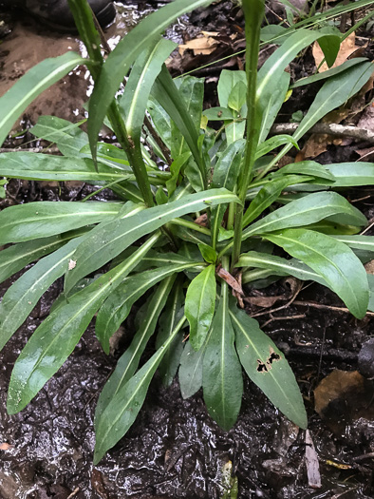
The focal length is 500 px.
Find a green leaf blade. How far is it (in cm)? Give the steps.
Location: (135, 231)
Endpoints: (66, 277), (224, 189)
Size in the image = √((224 - 66)² + (277 - 189)²) = 181 px
Physical size ≈ 15.7 cm
Depth = focal length × physical size / size in the image = 500 × 15.7 / 181 = 43.4 cm
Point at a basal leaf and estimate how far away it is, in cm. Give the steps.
Location: (62, 333)
Endpoints: (7, 407), (158, 234)
Size in the image = √((158 - 7)² + (407 - 234)²) = 230 px
Physical size ≈ 21.4 cm
Depth = focal length × physical size / size in the image = 500 × 21.4 / 230 = 46.5 cm
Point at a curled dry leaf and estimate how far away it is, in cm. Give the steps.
Location: (342, 52)
Endpoints: (315, 62), (355, 44)
Size in the image = √((355 - 315)² + (62 - 44)²) = 44 px
Physical size ≈ 5.5 cm
Depth = focal length × physical size / size in the image = 500 × 5.5 / 44 = 62.5 cm
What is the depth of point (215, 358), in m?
0.489
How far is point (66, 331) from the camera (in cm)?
46.6
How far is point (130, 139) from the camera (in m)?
0.427
